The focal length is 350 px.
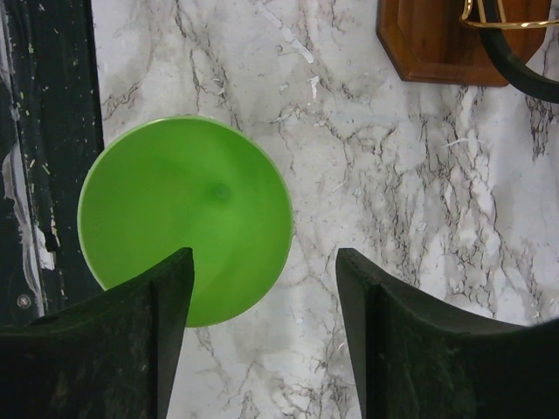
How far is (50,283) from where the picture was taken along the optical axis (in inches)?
11.83

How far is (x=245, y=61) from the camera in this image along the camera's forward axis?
278 mm

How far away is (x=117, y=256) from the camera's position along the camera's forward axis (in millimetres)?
146

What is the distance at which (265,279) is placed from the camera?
0.147 m

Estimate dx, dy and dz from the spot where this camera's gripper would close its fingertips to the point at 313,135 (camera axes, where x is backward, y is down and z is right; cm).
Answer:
(-14.2, -8.2, 3.4)

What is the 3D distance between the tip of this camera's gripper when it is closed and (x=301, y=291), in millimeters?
177

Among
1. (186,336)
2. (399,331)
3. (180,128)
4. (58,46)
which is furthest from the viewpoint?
(186,336)

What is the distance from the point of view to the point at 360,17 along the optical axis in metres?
0.277

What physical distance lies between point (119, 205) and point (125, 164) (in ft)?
0.065

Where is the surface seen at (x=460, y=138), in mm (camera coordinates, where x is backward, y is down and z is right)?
(-298, -64, 157)

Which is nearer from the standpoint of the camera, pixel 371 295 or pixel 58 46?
pixel 371 295

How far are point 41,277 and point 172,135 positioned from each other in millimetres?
247

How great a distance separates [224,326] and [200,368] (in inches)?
1.94

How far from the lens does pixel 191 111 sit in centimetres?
28.3

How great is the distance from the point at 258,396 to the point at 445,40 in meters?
0.356

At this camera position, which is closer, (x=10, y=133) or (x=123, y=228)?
(x=123, y=228)

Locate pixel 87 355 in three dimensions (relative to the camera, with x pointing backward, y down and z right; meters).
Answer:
(-0.065, 0.027, -0.037)

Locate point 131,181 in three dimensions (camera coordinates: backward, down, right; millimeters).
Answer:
(-150, -13, -66)

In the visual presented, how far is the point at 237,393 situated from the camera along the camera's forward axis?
33.0 centimetres

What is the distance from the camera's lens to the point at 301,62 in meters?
0.280

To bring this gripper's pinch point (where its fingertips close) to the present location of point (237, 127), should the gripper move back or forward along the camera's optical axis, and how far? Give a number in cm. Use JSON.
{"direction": "forward", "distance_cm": 13.7}

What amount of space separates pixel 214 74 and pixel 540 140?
290 mm

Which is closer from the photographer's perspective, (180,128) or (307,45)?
(180,128)

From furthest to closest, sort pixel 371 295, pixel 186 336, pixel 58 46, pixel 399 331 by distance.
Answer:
1. pixel 186 336
2. pixel 58 46
3. pixel 371 295
4. pixel 399 331

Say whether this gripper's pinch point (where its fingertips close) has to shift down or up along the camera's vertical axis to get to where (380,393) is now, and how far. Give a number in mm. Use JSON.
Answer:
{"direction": "down", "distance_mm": 30}

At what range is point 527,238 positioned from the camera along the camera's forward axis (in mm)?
318

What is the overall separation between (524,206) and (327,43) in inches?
9.08
